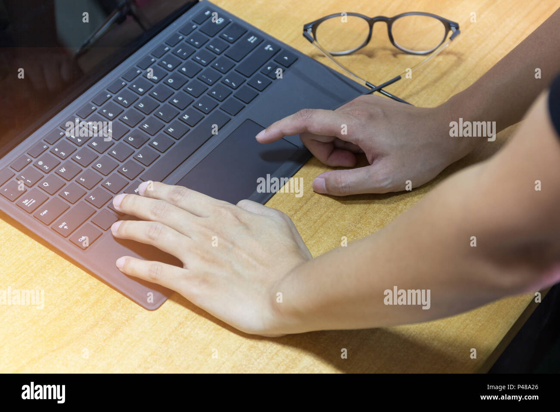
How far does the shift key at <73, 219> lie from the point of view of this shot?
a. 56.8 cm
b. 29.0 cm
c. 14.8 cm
a
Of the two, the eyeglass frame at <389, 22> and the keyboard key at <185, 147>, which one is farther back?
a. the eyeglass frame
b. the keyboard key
a
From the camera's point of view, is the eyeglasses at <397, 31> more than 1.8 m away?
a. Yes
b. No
b
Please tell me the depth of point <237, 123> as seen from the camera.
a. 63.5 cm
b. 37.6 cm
a
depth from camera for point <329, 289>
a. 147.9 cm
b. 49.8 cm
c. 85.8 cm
b
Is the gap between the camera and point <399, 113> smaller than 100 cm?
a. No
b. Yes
b
